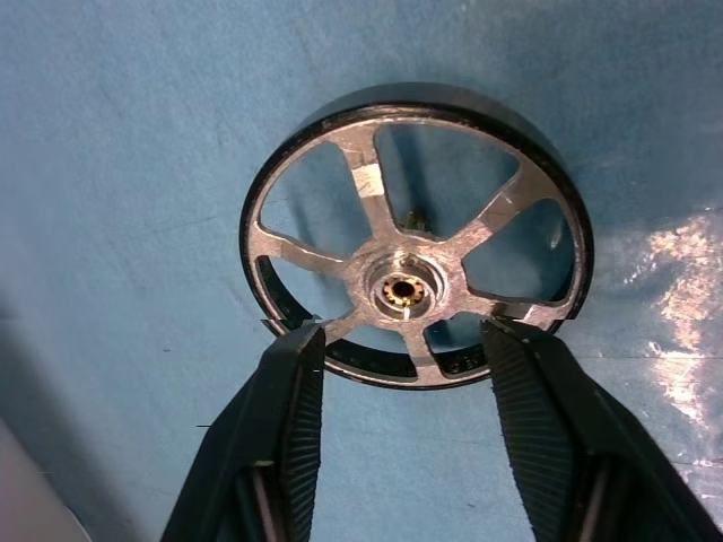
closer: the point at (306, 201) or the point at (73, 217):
The point at (306, 201)
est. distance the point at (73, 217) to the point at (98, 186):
2.9 cm
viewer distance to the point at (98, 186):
18.7 cm
